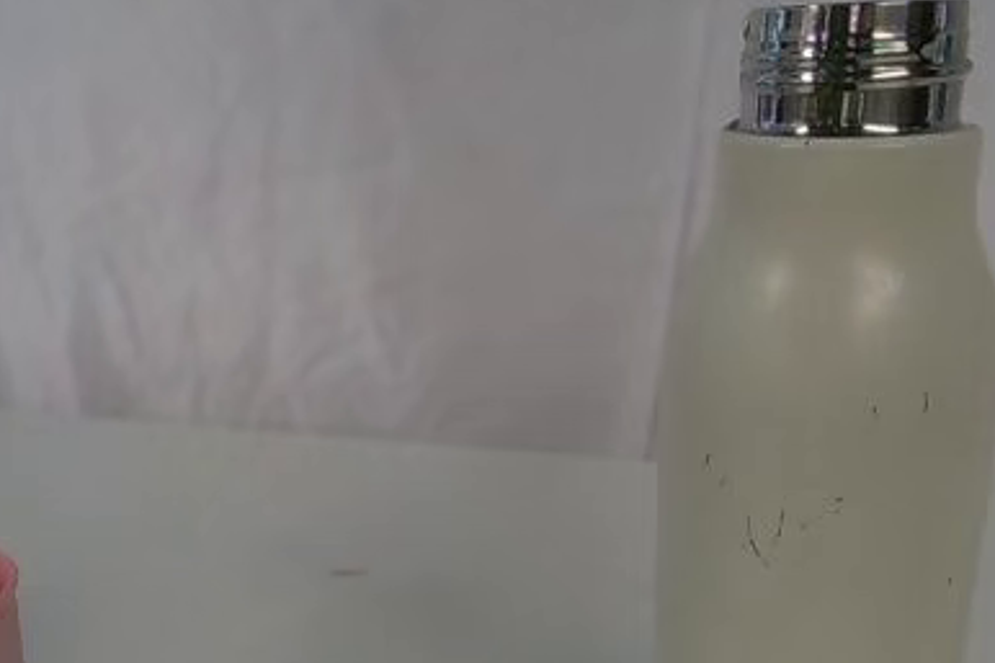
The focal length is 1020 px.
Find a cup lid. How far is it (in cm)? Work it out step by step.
Location: (859, 70)
Edge pixels: (741, 73), (968, 64)
Size in pixels = √((968 - 741)² + (73 - 64)²) = 227 px
Actual size ≈ 4.1 cm
Depth = focal length · actual size / size in pixels = 1020 · 4.1 / 227 = 18.4 cm
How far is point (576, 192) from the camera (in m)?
0.59
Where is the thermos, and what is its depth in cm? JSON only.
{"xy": [826, 514], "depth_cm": 19.8}
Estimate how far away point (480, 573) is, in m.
0.46
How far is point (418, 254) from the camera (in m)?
0.64
